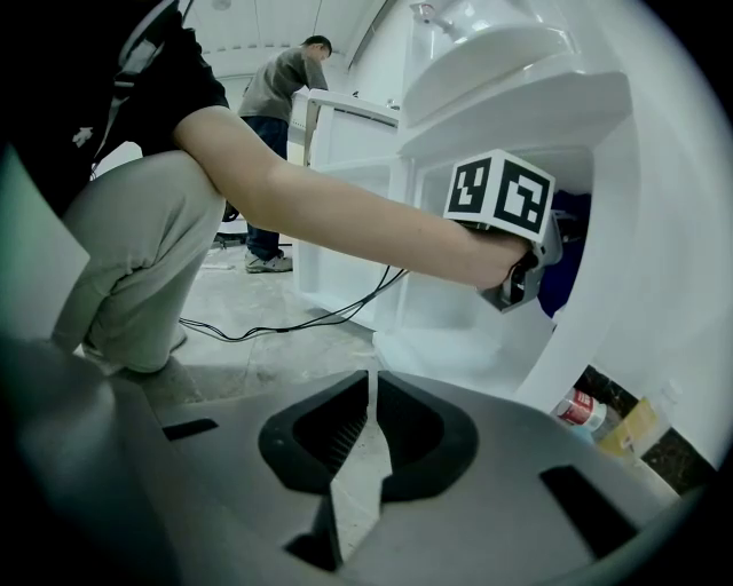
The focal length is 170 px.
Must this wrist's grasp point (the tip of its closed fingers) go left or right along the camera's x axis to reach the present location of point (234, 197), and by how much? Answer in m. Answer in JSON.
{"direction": "left", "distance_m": 0.150}

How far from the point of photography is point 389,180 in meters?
0.296

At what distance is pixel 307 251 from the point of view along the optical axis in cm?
47.2

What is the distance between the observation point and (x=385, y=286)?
33.9cm

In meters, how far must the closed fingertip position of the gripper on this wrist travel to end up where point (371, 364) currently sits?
0.276

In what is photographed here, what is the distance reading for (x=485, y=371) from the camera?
245 millimetres

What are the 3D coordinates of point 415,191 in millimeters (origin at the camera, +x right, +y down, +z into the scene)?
(81, -166, 266)

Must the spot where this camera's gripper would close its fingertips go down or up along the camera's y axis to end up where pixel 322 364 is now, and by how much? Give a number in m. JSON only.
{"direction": "down", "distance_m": 0.112}

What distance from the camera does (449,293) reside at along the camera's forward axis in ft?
1.128

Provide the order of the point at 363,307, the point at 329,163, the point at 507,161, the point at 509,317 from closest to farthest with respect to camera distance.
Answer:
the point at 507,161, the point at 509,317, the point at 363,307, the point at 329,163

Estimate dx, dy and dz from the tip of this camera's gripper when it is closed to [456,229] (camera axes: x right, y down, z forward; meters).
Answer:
(0.092, -0.110, 0.044)

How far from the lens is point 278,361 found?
13.90 inches

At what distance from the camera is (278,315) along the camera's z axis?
52.3 centimetres

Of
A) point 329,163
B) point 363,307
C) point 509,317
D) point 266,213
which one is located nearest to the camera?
point 266,213

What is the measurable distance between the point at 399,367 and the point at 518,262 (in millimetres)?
240

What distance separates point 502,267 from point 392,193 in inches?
8.40

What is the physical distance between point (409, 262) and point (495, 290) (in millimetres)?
121

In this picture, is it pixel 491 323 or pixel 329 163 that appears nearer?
pixel 491 323

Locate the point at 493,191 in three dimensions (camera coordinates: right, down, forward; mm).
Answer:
(105, -82, 115)

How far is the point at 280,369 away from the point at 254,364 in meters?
0.065

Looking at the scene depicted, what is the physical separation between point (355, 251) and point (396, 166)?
0.669 ft

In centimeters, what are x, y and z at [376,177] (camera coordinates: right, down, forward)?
(1.7, -22.0, 30.8)

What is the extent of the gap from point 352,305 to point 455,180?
0.347 m

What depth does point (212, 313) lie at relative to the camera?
49.3cm

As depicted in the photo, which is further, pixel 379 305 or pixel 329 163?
pixel 329 163

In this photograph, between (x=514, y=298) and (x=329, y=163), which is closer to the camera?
(x=514, y=298)

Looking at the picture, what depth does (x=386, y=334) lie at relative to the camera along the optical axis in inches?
14.26
